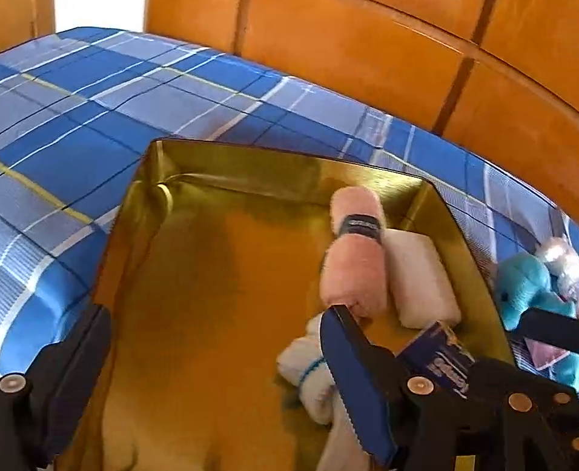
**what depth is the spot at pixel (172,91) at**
453 millimeters

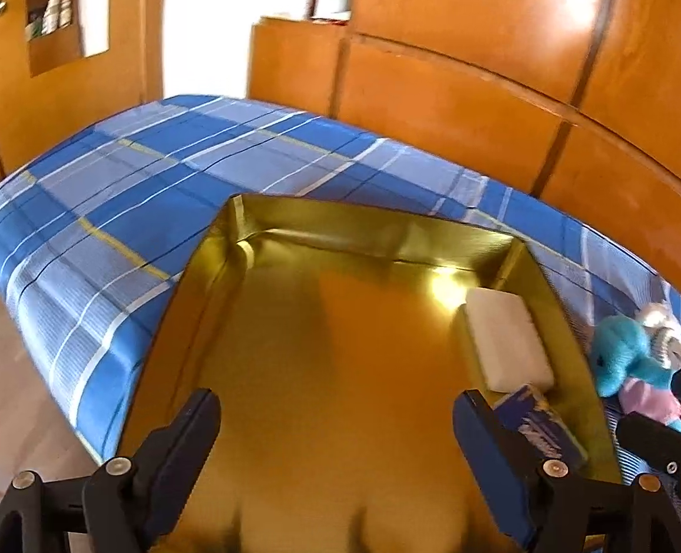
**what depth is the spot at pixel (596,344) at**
244 millimeters

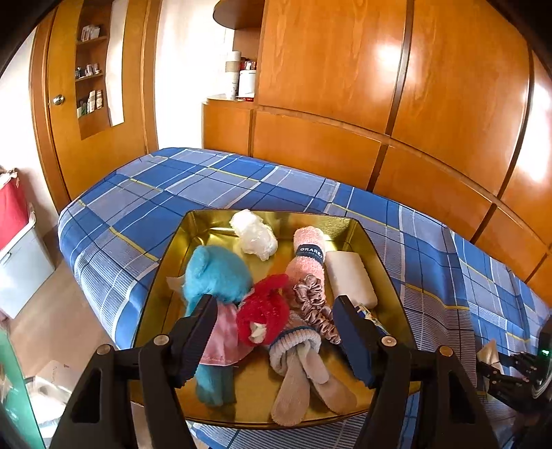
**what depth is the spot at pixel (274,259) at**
308 millimeters

